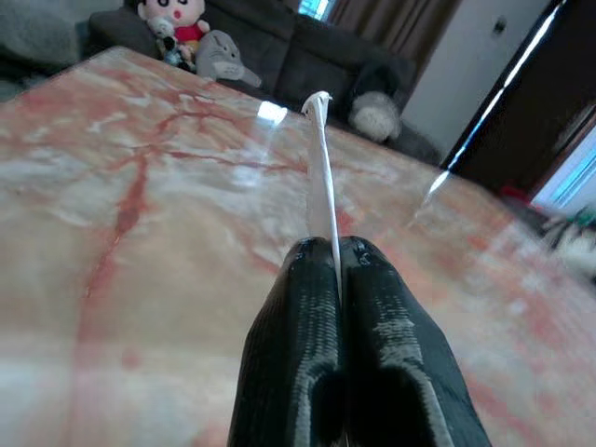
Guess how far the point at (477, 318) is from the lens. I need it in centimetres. About 39.7 centimetres from the camera.
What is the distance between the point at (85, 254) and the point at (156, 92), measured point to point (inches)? ~15.1 inches
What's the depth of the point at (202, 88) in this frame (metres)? It's 0.666 metres away.
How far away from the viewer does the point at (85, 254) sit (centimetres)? The point at (85, 254) sits about 25.3 centimetres away.
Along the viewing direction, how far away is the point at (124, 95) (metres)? It's about 0.503 metres away.
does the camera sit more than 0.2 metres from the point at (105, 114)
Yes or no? Yes
